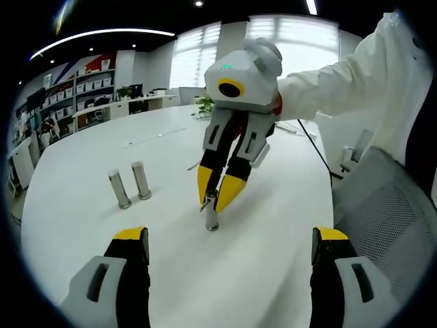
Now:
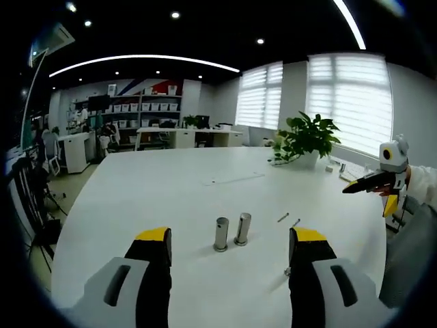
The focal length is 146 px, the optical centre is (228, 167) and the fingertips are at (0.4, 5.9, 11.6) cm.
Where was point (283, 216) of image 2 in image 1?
[194, 165]
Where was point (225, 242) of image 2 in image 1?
[127, 199]
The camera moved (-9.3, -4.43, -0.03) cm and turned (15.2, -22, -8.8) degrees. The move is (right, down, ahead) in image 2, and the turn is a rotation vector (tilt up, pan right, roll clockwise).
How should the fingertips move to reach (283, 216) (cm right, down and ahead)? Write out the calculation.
In image 1: (194, 165)
Lens distortion: too large to triangulate
Depth ≈ 33.7 cm
Right of the camera ≈ 13.9 cm
Down from the camera ≈ 12.6 cm
From the fingertips = (right, down, depth) - fingertips = (13.9, 12.6, 33.7) - (0.4, 5.9, 11.6) = (13.5, 6.7, 22.1) cm
Between the fingers? no
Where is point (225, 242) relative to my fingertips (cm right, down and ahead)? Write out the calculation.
In image 1: (127, 199)
Lens distortion: too large to triangulate
Depth ≈ 22.8 cm
Right of the camera ≈ -0.5 cm
Down from the camera ≈ 12.9 cm
From the fingertips = (right, down, depth) - fingertips = (-0.5, 12.9, 22.8) - (0.4, 5.9, 11.6) = (-0.9, 7.0, 11.2) cm
Between the fingers? no
